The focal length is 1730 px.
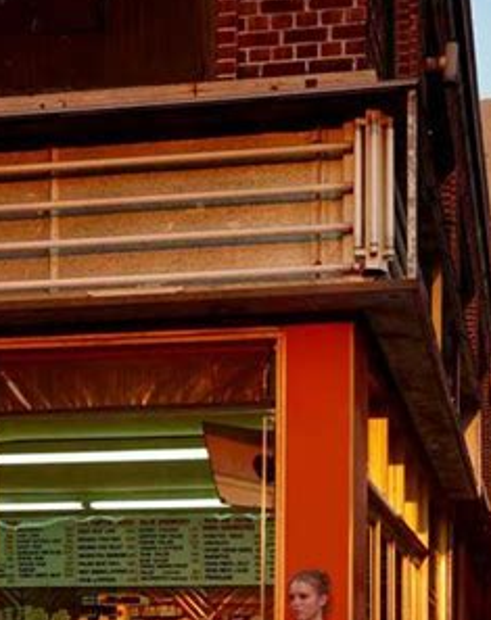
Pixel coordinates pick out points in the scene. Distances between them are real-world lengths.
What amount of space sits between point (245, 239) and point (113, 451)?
145 cm

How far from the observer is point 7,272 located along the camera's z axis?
895 centimetres

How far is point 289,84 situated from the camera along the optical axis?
8758 mm

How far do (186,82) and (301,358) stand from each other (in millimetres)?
1593

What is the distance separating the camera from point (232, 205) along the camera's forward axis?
28.6 ft

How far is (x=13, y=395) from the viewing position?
9.18 m

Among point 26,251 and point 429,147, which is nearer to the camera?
point 26,251

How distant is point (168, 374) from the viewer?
9.07 metres

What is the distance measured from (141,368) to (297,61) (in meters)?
1.79

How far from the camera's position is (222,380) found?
8952 millimetres

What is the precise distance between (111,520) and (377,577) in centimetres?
199

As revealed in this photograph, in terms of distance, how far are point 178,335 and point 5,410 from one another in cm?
106

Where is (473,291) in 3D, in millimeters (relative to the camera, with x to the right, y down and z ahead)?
(3004, -249, 22751)

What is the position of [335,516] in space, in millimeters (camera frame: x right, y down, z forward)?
(441, 1015, 8470)

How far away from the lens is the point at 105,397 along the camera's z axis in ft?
30.0

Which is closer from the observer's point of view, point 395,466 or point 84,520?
point 84,520

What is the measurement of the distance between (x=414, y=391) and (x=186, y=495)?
7.32 ft

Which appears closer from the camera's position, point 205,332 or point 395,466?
point 205,332

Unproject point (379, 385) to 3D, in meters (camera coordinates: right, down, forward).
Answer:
(0.77, 0.44, 10.00)

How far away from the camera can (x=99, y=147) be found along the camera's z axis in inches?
352

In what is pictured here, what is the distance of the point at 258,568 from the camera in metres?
8.71
